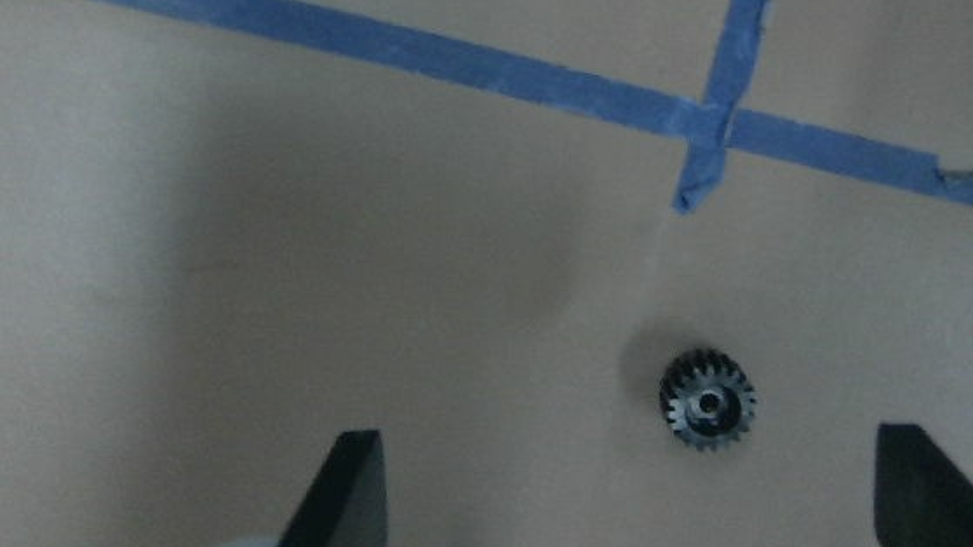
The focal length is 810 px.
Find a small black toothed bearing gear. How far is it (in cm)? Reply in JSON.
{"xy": [705, 394], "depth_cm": 19.4}
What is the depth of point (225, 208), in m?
0.19
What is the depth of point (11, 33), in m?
0.18
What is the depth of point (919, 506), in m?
0.13
